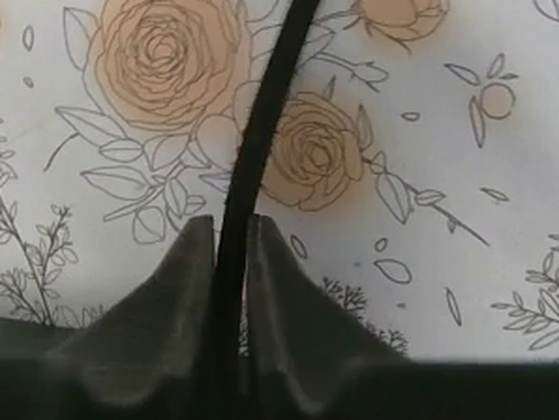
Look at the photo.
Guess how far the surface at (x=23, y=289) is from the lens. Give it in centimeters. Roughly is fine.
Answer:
Approximately 19 cm
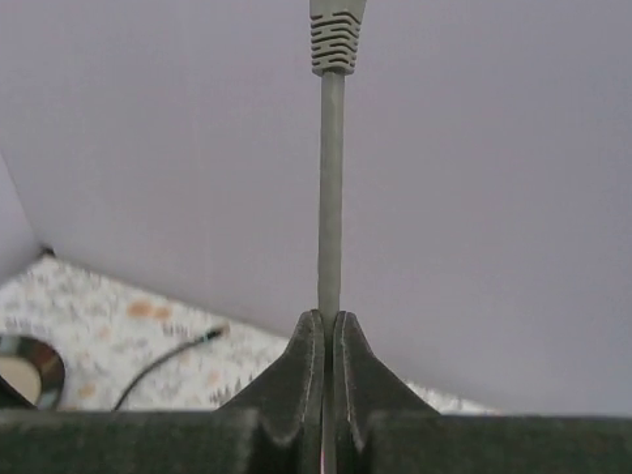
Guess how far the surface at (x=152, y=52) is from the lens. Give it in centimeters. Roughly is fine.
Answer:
Approximately 63 cm
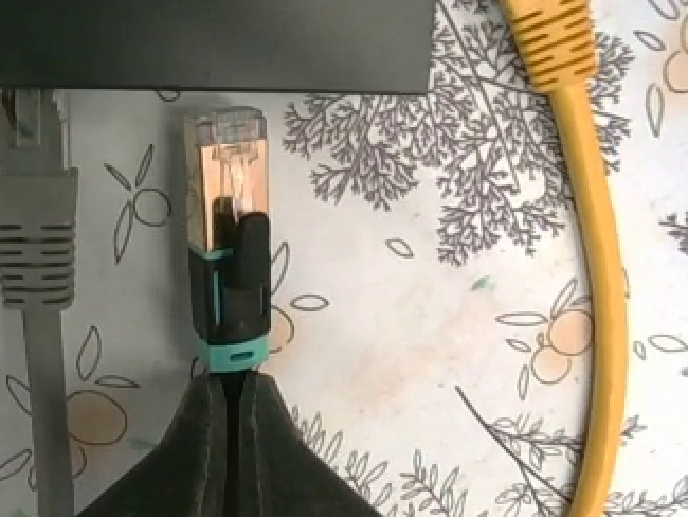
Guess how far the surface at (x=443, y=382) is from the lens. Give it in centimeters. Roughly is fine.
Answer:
Approximately 17 cm
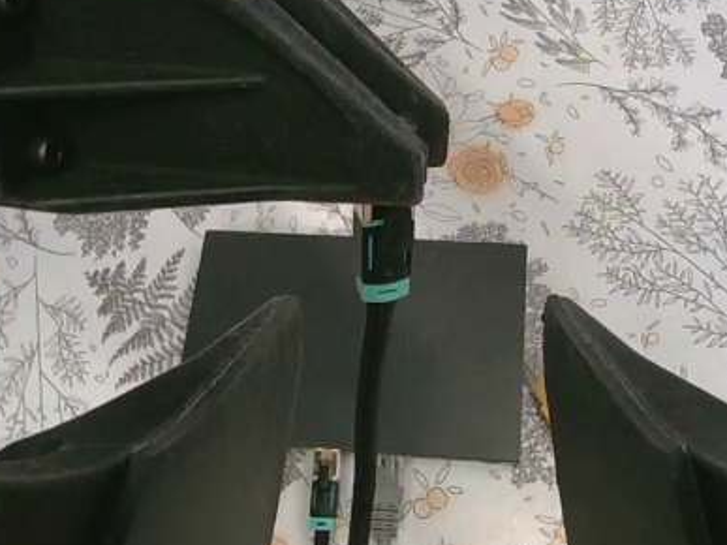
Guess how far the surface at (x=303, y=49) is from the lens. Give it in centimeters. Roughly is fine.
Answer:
Approximately 13 cm
